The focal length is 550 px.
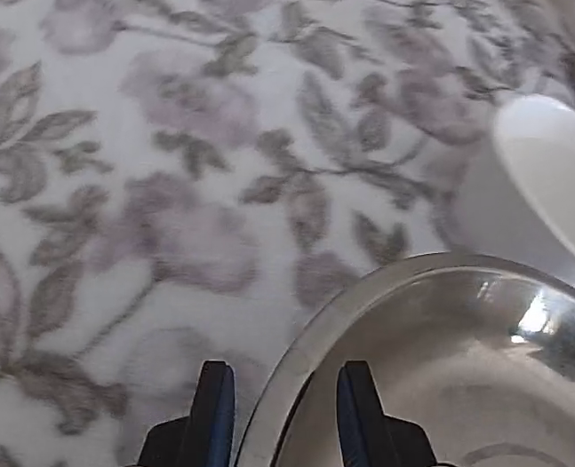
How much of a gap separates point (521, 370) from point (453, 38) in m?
0.303

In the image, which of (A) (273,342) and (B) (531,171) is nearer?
(A) (273,342)

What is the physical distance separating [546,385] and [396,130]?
17.9 centimetres

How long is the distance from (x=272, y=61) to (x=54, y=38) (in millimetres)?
127

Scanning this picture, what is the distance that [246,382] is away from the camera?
0.706 feet

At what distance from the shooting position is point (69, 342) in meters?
0.198

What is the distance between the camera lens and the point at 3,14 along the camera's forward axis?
26.6cm

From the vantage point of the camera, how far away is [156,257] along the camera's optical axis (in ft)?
0.749

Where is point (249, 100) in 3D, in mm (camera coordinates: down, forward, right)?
(-72, 289, -21)

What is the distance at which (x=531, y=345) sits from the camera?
0.180 m

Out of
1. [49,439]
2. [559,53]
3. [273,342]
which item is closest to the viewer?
[49,439]

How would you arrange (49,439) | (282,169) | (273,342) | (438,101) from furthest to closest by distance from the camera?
(438,101)
(282,169)
(273,342)
(49,439)

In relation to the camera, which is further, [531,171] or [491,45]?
[491,45]

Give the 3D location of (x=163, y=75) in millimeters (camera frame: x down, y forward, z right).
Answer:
(-85, 279, -67)

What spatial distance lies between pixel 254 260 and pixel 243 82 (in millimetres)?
110

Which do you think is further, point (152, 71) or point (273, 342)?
point (152, 71)

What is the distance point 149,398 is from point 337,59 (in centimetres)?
23.1

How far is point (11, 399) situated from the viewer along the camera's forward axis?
7.04 inches

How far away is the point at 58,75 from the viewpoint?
258 millimetres

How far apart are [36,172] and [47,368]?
0.090m

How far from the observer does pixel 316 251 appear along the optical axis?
25.7 cm

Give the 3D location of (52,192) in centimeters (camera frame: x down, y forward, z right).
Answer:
(-1.9, 22.6, -10.4)

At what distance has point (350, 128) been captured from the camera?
0.304 m
